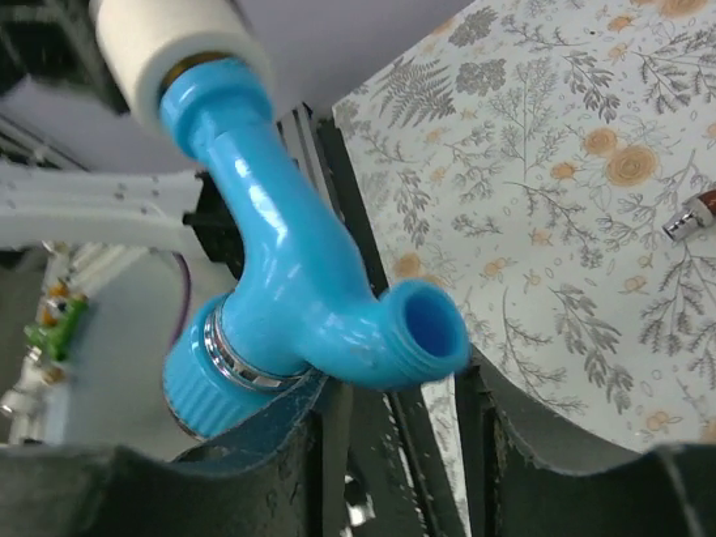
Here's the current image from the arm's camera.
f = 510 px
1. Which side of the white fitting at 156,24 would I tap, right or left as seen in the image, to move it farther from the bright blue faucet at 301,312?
Right
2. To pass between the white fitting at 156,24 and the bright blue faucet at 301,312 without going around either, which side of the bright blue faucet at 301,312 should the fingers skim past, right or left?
Left
